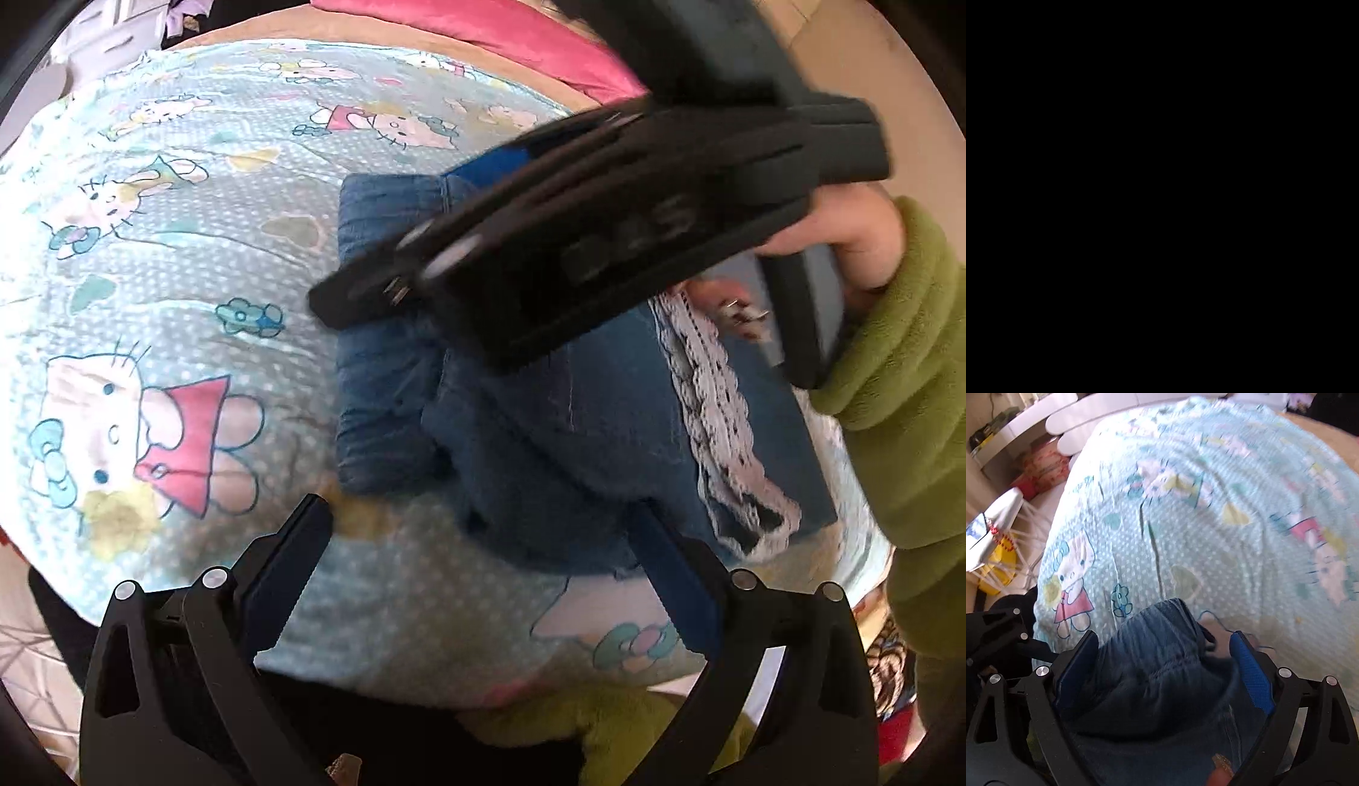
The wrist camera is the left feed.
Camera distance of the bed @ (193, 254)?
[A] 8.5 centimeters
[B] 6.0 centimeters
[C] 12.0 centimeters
[C] 12.0 centimeters
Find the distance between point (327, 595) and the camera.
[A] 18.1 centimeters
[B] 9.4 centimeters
[B] 9.4 centimeters
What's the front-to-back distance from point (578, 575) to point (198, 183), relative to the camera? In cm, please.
2.0 centimeters
